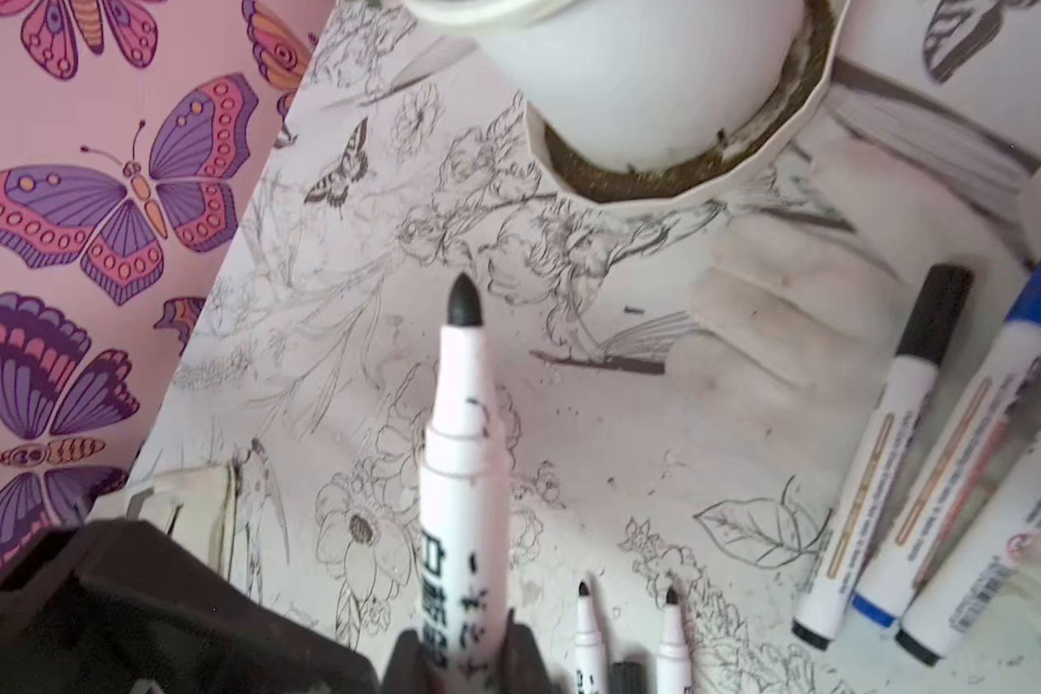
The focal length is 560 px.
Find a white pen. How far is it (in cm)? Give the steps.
Position in the image: (466, 486)
Edge pixels: (422, 562), (507, 562)
Size in pixels = 507 - 422 = 85 px
True size ≈ 1.2 cm
Distance = focal length · true size / size in pixels = 560 · 1.2 / 85 = 7.9 cm
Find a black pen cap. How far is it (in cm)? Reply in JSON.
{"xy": [630, 691], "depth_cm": 23.4}
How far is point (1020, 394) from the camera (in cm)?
18.0
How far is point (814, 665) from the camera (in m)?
0.208
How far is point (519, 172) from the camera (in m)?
0.361
